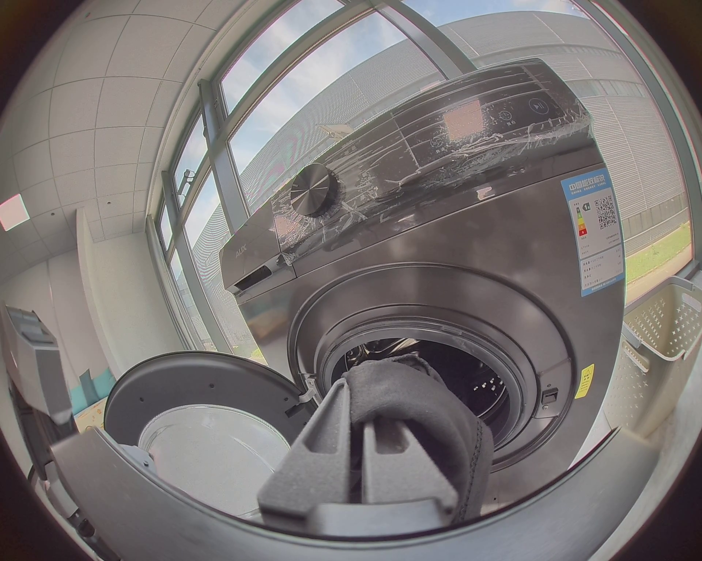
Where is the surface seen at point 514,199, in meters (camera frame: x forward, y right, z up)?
(0.122, 0.137, 0.069)

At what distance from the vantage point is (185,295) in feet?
7.928

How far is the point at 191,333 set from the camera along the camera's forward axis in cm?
259.5

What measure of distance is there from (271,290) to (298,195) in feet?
0.526

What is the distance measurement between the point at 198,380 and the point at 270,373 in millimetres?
122

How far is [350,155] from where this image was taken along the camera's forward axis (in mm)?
176

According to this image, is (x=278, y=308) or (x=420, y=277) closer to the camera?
(x=420, y=277)

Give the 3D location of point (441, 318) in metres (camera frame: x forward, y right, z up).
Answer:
(0.192, 0.097, -0.041)

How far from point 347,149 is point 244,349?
7.378 ft

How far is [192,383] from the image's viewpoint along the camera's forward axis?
220 mm

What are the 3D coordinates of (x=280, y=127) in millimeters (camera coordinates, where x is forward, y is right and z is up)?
(950, -442, 962)

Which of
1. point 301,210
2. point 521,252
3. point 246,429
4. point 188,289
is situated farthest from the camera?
point 188,289

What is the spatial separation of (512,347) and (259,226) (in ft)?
1.198

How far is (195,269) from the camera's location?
200.9 centimetres

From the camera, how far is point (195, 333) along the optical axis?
8.696ft

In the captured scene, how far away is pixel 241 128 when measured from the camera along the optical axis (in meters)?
1.100

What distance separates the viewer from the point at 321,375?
12.13 inches

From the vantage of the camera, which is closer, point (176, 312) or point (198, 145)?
point (198, 145)

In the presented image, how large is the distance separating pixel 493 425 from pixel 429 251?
0.321 meters

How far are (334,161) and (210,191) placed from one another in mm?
1974

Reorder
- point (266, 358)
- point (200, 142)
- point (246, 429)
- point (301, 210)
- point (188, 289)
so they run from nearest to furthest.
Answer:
point (301, 210), point (246, 429), point (266, 358), point (200, 142), point (188, 289)

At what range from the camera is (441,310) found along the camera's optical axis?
0.189m

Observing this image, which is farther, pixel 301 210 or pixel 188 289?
pixel 188 289
